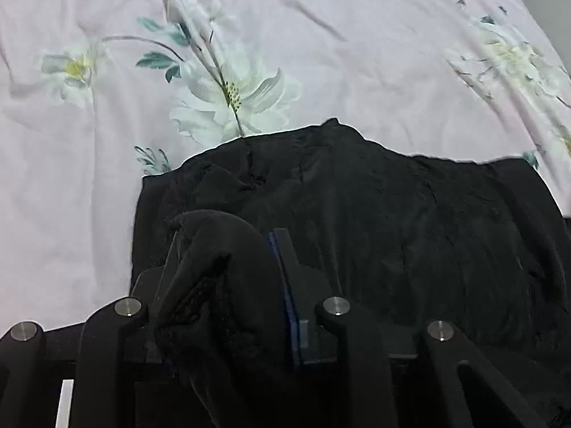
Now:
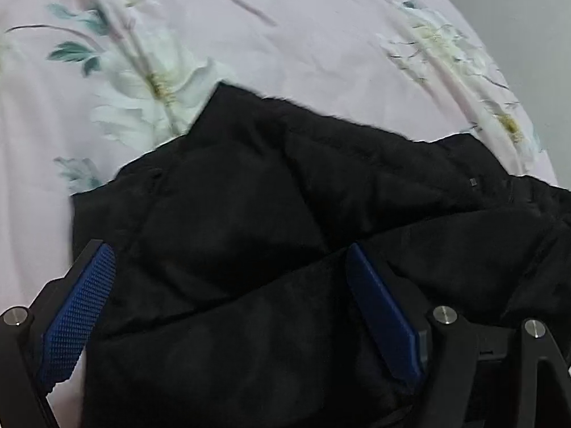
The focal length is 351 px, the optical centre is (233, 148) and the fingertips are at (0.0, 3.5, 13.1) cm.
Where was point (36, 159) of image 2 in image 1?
[119, 146]
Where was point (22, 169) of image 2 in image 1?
[107, 153]
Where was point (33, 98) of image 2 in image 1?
[121, 98]
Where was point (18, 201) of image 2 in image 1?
[100, 178]
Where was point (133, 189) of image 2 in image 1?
[185, 174]
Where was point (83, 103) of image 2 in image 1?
[163, 103]
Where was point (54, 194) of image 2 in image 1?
[131, 175]
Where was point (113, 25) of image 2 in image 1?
[195, 38]
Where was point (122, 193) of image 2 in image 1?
[177, 176]
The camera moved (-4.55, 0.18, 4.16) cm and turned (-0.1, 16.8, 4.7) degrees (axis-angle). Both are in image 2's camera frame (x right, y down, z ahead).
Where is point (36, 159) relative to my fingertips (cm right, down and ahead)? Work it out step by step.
Match in image 1: (119, 146)
Lens distortion: too large to triangulate
Estimated depth ~ 21.6 cm
Right of the camera ~ -13.7 cm
Down from the camera ~ 0.7 cm
From the fingertips = (right, down, depth) - fingertips = (-13.7, 0.7, 21.6) - (0.0, 3.5, 13.1) = (-13.7, -2.8, 8.5) cm
Would the fingertips close on that exact spot? no
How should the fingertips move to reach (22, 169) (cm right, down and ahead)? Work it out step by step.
Match in image 1: (107, 153)
Lens distortion: too large to triangulate
Estimated depth ~ 21.2 cm
Right of the camera ~ -14.7 cm
Down from the camera ~ 1.5 cm
From the fingertips = (right, down, depth) - fingertips = (-14.7, 1.5, 21.2) - (0.0, 3.5, 13.1) = (-14.7, -2.0, 8.1) cm
Would the fingertips close on that exact spot? no
